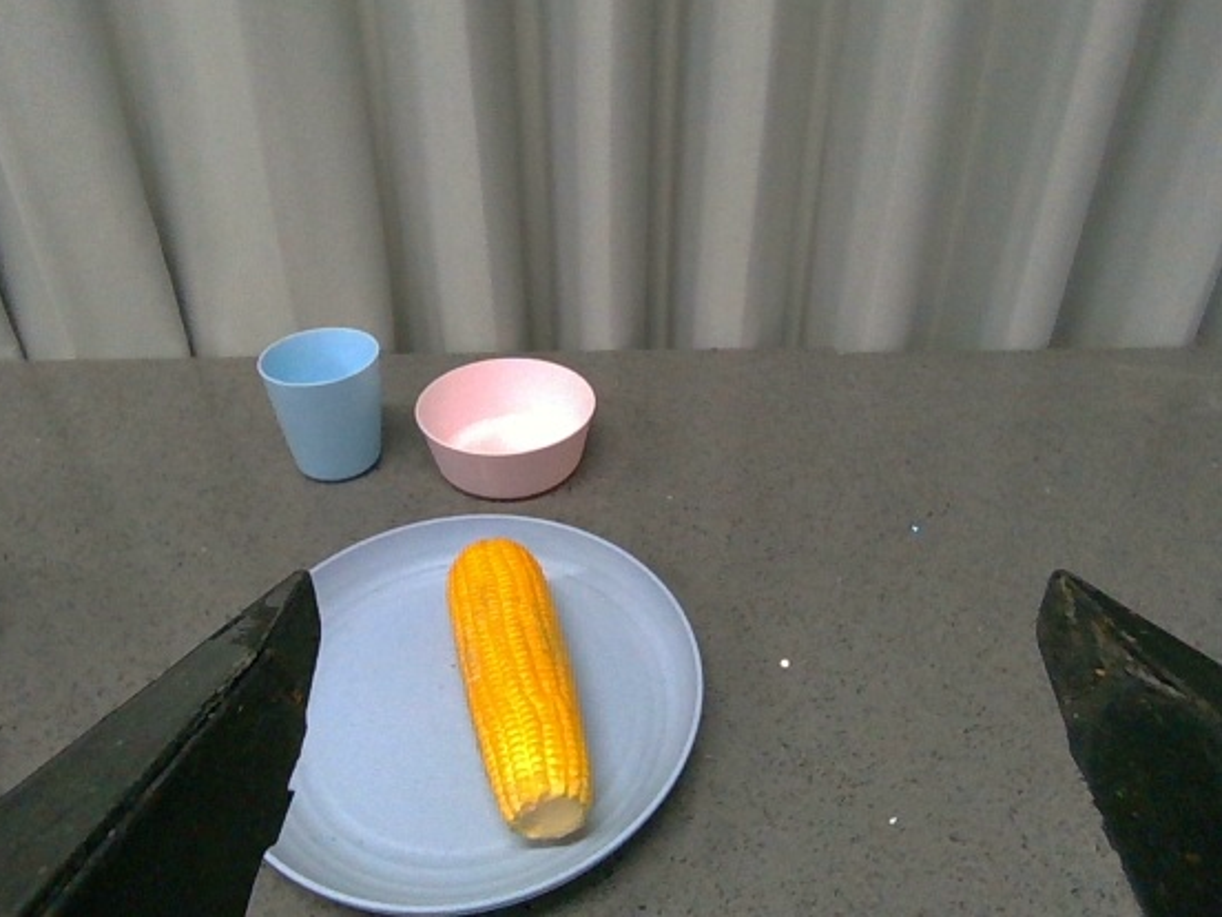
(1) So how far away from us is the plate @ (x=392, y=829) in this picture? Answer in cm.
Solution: 36.6cm
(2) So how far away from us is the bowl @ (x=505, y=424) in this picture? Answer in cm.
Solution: 63.7cm
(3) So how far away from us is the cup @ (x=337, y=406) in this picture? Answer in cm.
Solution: 55.6cm
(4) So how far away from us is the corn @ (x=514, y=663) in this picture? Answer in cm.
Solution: 38.6cm
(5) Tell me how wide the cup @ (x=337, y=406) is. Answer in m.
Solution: 0.069m
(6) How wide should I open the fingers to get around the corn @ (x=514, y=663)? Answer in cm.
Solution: 4.6cm
